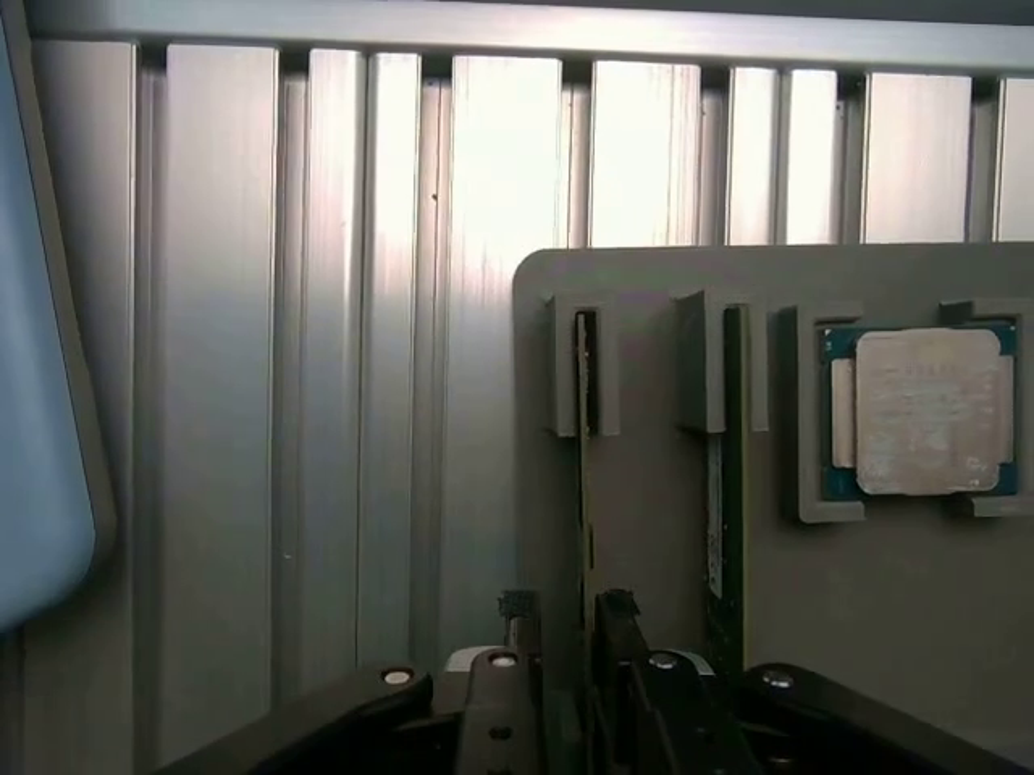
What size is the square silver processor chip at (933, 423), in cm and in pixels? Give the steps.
True size ≈ 4.3 cm
Edge pixels: (933, 330), (933, 494)
Apparent size = 494 - 330 = 164 px
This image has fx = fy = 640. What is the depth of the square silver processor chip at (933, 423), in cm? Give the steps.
Distance = focal length · true size / apparent size = 640 · 4.3 / 164 = 16.8 cm
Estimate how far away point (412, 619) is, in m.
0.182
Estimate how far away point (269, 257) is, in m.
0.178
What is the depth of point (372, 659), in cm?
18.1
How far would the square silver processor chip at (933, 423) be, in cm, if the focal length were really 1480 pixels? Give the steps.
Distance = focal length · true size / apparent size = 1480 · 4.3 / 164 = 38.8 cm
